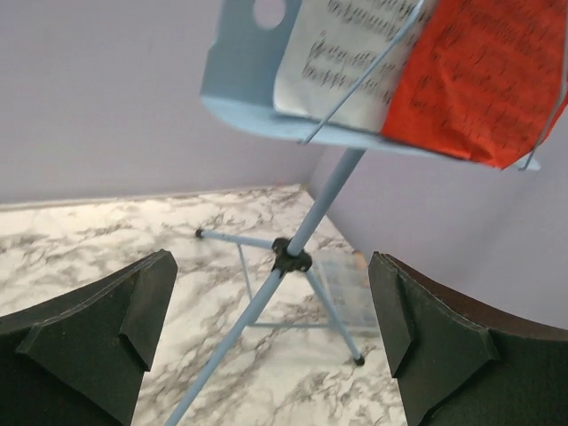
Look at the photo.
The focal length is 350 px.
Prompt: Which has the larger depth value, the point at (215, 68) or the point at (538, 362)?
(A) the point at (538, 362)
(B) the point at (215, 68)
Response: B

Prompt: Any idea how far the point at (429, 193) is from the point at (245, 140)?
(A) 24.8 cm
(B) 44.7 cm
Response: B

Prompt: depth of the point at (101, 271)
(A) 60.6 cm
(B) 127.2 cm
Response: A

Prompt: farther from camera: the point at (405, 335) or the point at (245, 140)?
(A) the point at (245, 140)
(B) the point at (405, 335)
Response: A

Prompt: camera to the point at (191, 145) distance pls
(A) 76.3 cm
(B) 143.0 cm
(C) 268.2 cm
(D) 502.8 cm
Response: A

Prompt: what depth is the point at (429, 193) at
(A) 54.1 cm
(B) 25.5 cm
(C) 78.7 cm
(D) 37.2 cm
Response: C

Prompt: So how far is the point at (538, 362) from the point at (215, 68)?
(A) 49.7 cm
(B) 32.5 cm
(C) 13.9 cm
(D) 21.3 cm
Response: D

